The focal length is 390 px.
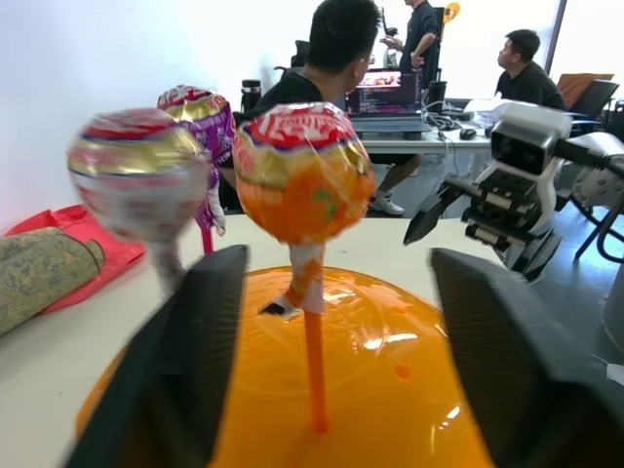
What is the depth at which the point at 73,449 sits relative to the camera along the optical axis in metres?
0.057

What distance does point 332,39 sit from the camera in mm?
952

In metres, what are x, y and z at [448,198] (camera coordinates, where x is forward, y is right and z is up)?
(0.336, 0.123, 0.033)

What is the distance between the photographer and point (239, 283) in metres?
0.099

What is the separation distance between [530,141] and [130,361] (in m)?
0.291

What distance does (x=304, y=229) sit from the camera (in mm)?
97

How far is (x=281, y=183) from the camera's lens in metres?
0.094

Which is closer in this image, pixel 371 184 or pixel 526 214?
pixel 371 184

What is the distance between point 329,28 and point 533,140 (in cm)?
80.9

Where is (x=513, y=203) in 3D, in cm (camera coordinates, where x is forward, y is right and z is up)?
(29.8, 16.1, 2.6)

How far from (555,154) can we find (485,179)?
0.171 ft

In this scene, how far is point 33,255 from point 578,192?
58.7cm

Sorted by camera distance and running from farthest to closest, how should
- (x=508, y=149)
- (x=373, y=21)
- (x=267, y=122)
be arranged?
(x=373, y=21), (x=508, y=149), (x=267, y=122)

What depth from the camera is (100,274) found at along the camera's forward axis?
53.0 cm

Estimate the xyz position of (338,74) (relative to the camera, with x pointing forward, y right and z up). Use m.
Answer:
(1.013, 0.083, 0.426)

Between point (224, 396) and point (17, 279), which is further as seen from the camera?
point (17, 279)

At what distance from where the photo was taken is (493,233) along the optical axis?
320mm

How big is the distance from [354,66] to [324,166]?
1.009 meters

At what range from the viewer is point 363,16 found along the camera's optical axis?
0.924 m

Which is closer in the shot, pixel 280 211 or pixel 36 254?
pixel 280 211

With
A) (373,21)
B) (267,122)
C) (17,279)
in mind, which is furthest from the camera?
(373,21)

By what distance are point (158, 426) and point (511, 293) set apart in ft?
0.224

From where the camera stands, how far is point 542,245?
0.315 m
